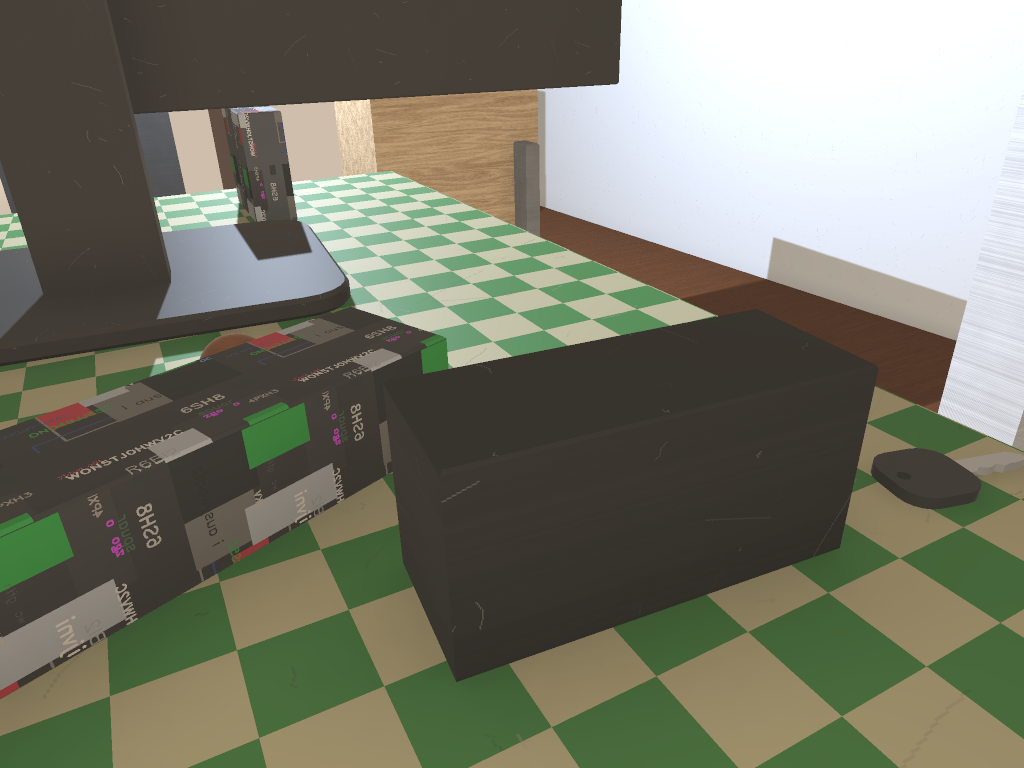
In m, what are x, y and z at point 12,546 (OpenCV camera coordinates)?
(-0.098, 0.032, 0.144)

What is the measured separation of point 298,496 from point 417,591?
46 millimetres

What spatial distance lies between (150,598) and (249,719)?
4.4 cm

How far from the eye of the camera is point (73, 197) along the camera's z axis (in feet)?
1.097

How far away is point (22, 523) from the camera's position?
0.475ft

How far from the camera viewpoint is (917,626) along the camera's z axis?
163 millimetres

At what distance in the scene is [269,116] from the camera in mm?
484

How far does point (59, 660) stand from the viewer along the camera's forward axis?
15.8cm

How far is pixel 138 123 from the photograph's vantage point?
200.6cm

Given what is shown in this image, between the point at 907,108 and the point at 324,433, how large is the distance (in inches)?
103.26

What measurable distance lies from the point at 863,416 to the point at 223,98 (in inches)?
13.13

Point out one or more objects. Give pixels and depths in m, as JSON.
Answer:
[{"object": "block", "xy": [619, 477], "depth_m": 0.146}]

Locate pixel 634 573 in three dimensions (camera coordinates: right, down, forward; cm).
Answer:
(2.7, 4.1, 15.9)

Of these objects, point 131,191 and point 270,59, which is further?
point 270,59

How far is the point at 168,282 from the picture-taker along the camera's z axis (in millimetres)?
365

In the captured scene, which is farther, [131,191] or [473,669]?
[131,191]

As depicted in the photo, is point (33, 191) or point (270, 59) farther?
point (270, 59)

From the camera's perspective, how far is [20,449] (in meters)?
0.170
